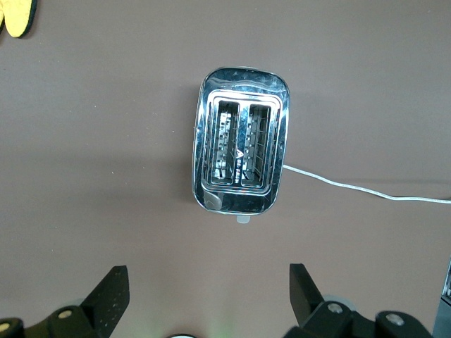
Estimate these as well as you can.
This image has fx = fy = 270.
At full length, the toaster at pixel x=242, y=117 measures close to 246 mm.
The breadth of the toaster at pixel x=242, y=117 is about 153 mm.
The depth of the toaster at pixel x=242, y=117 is 452 mm.
